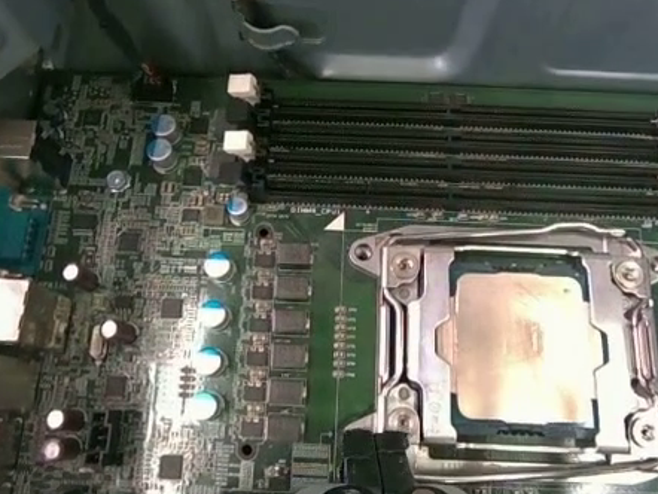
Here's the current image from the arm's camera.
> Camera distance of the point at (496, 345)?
approx. 17.3cm
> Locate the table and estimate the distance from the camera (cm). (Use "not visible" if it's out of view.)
not visible
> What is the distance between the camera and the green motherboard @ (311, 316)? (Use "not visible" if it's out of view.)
approx. 18.3cm
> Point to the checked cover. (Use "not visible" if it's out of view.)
not visible
